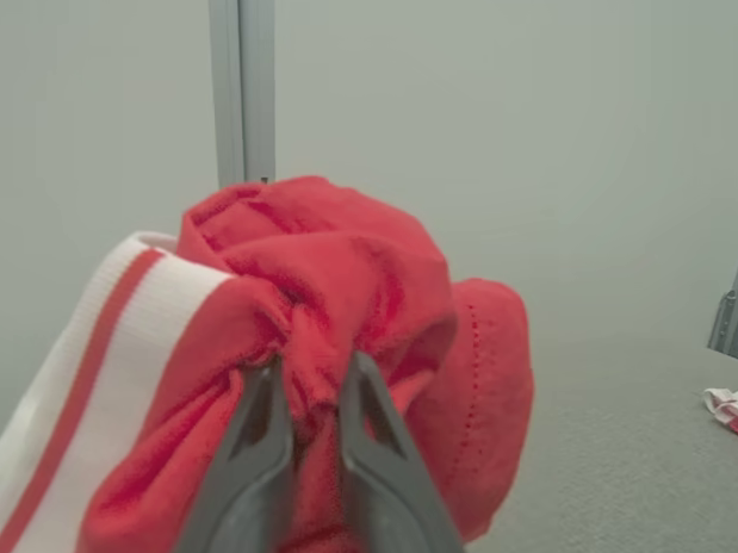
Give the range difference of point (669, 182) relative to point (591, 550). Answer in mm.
699 mm

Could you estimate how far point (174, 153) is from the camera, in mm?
608 mm

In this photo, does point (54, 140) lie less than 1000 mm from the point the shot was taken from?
yes

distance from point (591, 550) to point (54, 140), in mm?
560 mm

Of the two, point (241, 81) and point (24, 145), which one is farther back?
point (241, 81)

